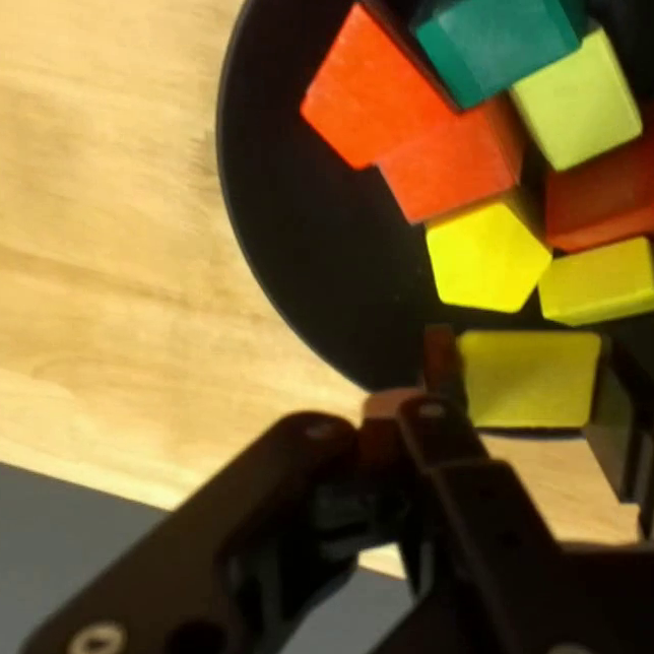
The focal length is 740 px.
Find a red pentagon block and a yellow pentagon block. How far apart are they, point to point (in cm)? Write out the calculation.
Red pentagon block: pixel (375, 94), depth ≈ 20.5 cm
Yellow pentagon block: pixel (487, 257), depth ≈ 23.4 cm
Difference in the image plane ≈ 5.5 cm
Depth difference = 23.4 - 20.5 = 2.9 cm
Straight-line distance = √(difference in the image plane² + depth difference²) = √(5.5² + 2.9²) = 6.2 cm
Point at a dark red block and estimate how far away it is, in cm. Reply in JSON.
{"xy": [625, 186], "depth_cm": 21.8}
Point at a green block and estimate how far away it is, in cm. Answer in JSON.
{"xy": [503, 34], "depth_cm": 19.3}
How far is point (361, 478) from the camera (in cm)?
11.6
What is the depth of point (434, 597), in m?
0.088
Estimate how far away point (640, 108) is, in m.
0.228
